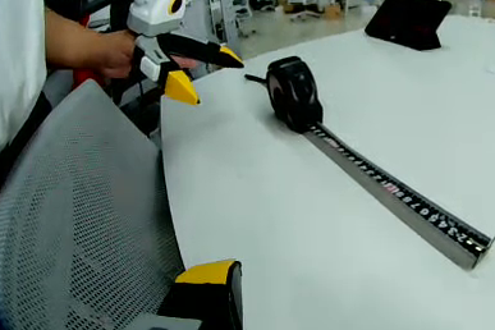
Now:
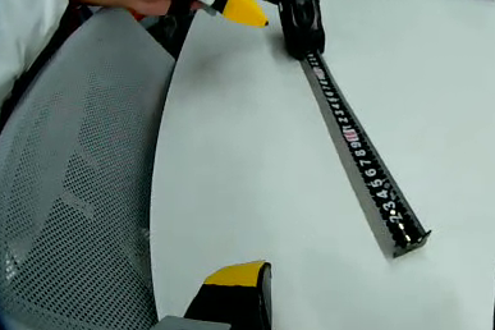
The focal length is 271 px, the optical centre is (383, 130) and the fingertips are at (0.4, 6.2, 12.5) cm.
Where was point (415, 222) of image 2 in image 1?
[479, 235]
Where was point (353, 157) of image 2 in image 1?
[406, 205]
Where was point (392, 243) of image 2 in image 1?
[470, 257]
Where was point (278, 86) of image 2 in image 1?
[289, 157]
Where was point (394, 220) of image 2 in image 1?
[462, 240]
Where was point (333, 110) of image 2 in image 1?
[363, 171]
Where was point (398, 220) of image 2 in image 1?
[465, 239]
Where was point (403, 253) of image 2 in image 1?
[479, 261]
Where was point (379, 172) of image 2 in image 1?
[430, 209]
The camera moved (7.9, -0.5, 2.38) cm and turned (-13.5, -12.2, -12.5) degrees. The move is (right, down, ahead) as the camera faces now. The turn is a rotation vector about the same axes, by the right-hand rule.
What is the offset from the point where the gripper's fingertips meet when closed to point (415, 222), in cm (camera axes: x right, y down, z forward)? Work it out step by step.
In image 1: (479, 235)
Lens distortion: noticeable, but triangulation still works here
Without the rotation = (479, 235) rotated by (13.5, 12.2, 12.5) degrees = (520, 198)
Parallax in x = 520 − 415 = 105 px
Pixels from centre = 520 − 383 = 137 px
Depth = (focal length × move right − pixels from centre × move ahead) / parallax = (271 × 7.9 − 137 × 2.38) / 105 = (2140.9 − 326.06) / 105 = 1814.84 / 105 = 17.3 cm
Right of the camera ≈ 2.1 cm
Down from the camera ≈ 6.1 cm
Offset = (right, down, depth) − fingertips = (2.1, 6.1, 17.3) − (0.4, 6.2, 12.5) = (1.7, -0.1, 4.8) cm
Would closing now pinch that exact spot? no
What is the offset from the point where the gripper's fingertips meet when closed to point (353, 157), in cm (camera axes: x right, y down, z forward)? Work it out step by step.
In image 1: (406, 205)
Lens distortion: small
Without the rotation = (406, 205) rotated by (13.5, 12.2, 12.5) degrees = (454, 150)
Parallax in x = 454 − 353 = 101 px
Pixels from centre = 454 − 383 = 71 px
Depth = (focal length × move right − pixels from centre × move ahead) / parallax = (271 × 7.9 − 71 × 2.38) / 101 = (2140.9 − 168.98) / 101 = 1971.92 / 101 = 19.5 cm
Right of the camera = (x − centre x) × depth / focal length = (353 − 383) × 19.5 / 271 = -2.2 cm
Down from the camera = (y − centre y) × depth / focal length = (157 − 130) × 19.5 / 271 = 1.9 cm
Offset = (right, down, depth) − fingertips = (-2.2, 1.9, 19.5) − (0.4, 6.2, 12.5) = (-2.6, -4.3, 7.0) cm
Would closing now pinch that exact spot? no
